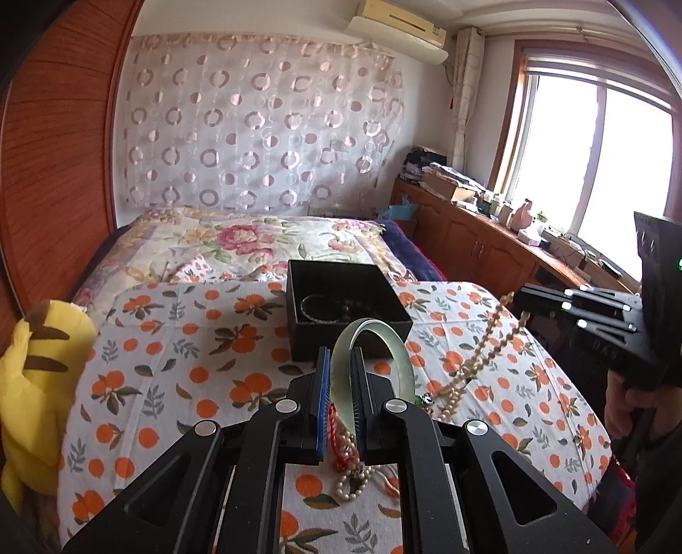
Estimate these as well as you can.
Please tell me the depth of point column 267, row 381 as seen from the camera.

25 cm or so.

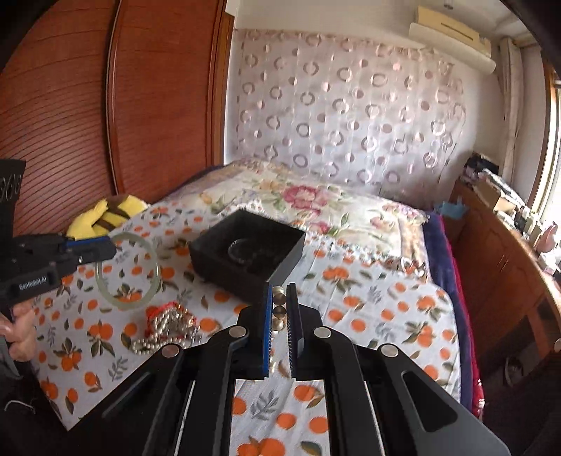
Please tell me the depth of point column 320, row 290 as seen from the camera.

31 cm or so.

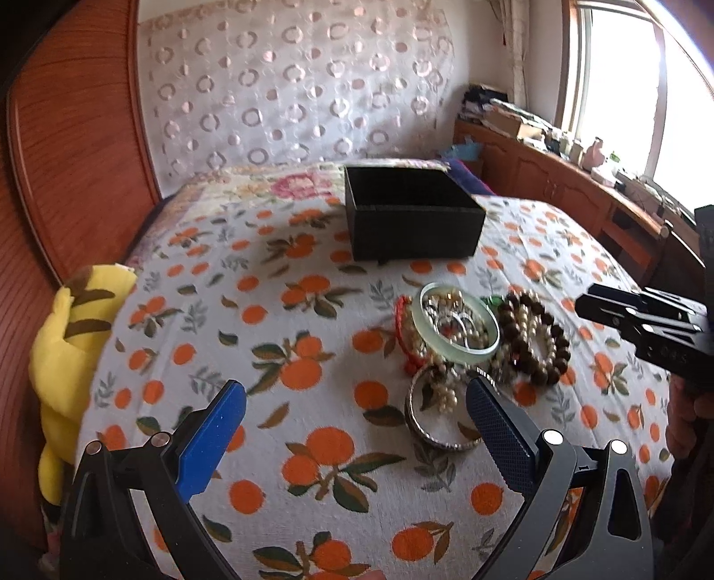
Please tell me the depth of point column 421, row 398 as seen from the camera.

17 cm or so.

